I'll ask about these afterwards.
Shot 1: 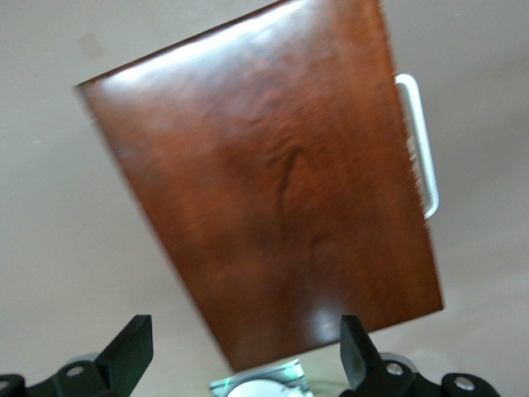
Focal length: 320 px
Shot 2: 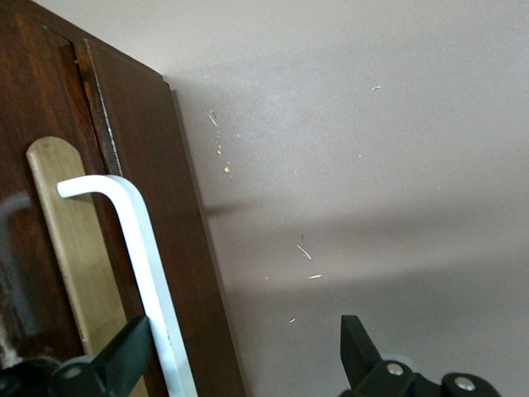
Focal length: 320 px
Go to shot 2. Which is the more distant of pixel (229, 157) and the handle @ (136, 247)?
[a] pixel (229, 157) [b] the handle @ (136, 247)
a
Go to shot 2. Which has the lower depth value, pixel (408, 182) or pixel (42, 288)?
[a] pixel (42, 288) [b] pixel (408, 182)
a
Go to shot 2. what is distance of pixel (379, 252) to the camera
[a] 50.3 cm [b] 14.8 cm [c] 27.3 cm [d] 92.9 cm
c
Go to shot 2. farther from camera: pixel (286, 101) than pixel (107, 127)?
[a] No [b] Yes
b
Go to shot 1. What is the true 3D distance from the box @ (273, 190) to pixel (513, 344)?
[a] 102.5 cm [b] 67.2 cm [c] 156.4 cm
b
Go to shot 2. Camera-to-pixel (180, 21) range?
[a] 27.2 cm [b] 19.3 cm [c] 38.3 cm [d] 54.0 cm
a
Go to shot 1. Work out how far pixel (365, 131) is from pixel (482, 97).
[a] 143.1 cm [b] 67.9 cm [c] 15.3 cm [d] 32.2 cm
d
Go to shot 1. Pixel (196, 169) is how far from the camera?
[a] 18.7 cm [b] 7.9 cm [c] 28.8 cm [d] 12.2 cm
c
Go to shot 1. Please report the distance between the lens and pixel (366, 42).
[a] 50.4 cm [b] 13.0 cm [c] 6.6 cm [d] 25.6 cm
d
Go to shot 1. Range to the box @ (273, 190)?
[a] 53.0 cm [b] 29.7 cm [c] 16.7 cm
b
